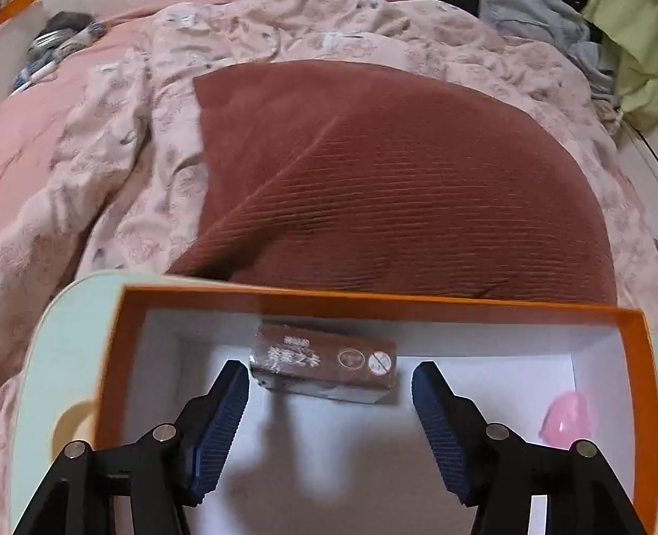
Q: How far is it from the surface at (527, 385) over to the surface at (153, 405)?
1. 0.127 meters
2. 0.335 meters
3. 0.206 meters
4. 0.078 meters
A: 3
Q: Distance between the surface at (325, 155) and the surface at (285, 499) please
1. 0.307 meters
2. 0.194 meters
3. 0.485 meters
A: 2
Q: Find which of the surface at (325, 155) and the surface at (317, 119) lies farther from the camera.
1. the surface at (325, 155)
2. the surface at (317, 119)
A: 2
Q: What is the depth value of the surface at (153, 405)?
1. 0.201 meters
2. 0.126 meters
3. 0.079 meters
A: 2
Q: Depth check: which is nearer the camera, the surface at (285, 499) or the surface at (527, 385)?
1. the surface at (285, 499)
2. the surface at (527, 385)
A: 1
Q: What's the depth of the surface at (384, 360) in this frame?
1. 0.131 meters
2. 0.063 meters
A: 1
